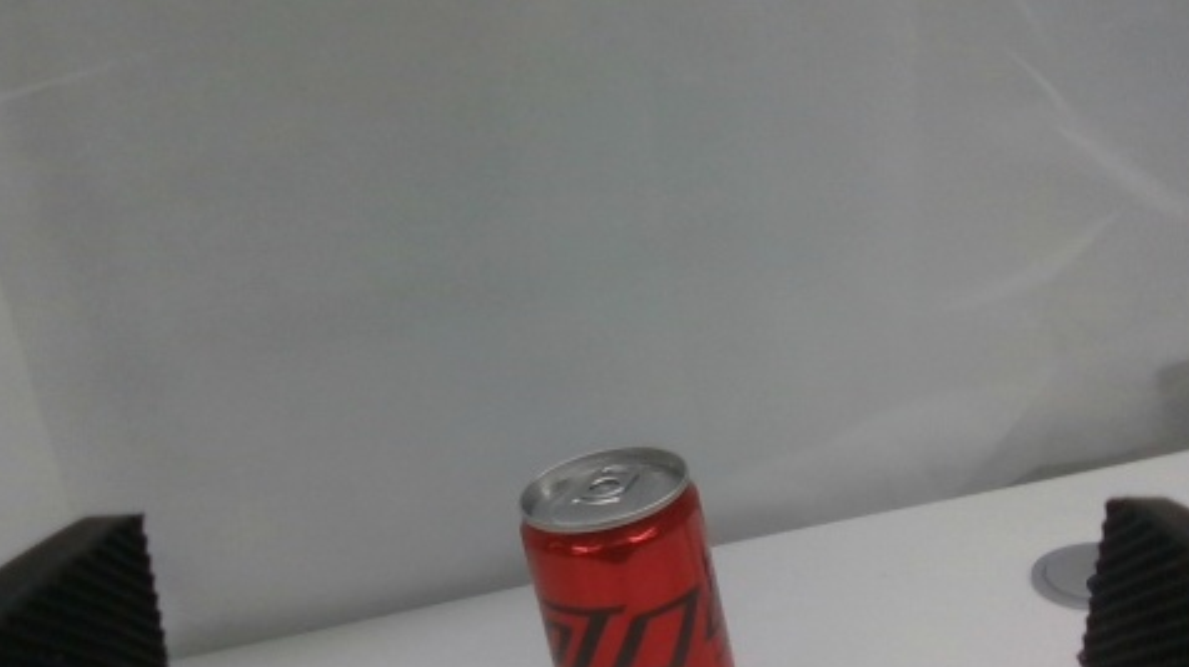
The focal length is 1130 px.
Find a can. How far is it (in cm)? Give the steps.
Location: (628, 585)
Edges: (543, 620), (714, 585)
Span in the image = √((714 − 543)² + (620 − 585)²) = 175 px
True span ≈ 4.9 cm
Distance from the camera = focal length × true span ÷ span in the image = 1130 × 4.9 ÷ 175 = 31.6 cm
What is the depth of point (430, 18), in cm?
54.1
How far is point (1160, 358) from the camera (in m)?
0.622
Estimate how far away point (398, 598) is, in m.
0.620
